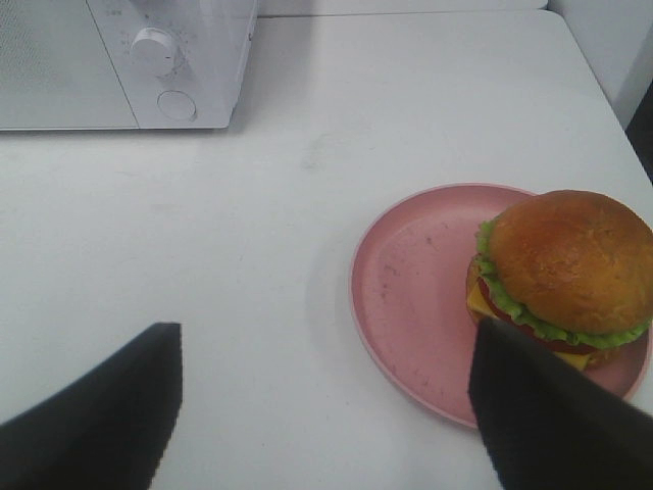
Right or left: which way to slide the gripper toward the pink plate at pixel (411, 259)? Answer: I'm going with right.
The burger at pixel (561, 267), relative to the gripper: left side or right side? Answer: Right!
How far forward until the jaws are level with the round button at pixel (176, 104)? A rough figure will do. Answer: Roughly 41 centimeters.
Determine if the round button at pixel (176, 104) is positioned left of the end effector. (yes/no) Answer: yes
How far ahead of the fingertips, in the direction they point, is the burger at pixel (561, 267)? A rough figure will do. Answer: Something like 17 centimeters.
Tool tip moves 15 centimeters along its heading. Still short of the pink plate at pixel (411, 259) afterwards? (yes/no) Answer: yes
